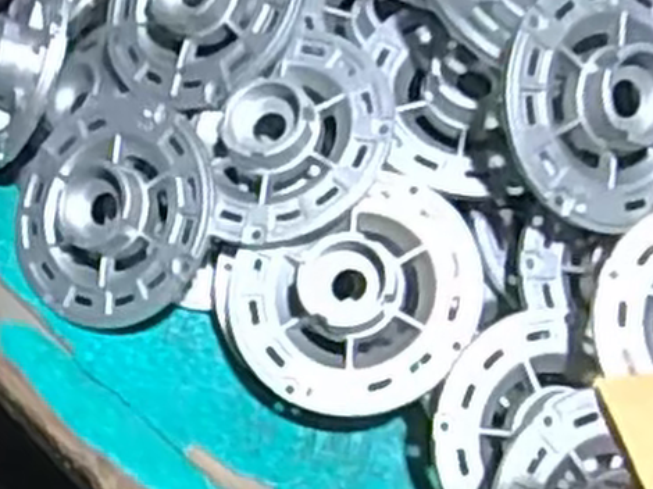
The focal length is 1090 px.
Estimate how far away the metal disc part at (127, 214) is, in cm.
52.8
